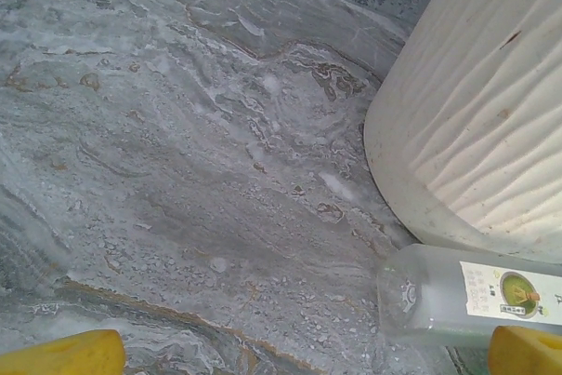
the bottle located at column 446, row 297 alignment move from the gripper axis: right: 8.3 cm and down: 6.3 cm
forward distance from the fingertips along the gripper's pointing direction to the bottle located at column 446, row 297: 10.0 cm
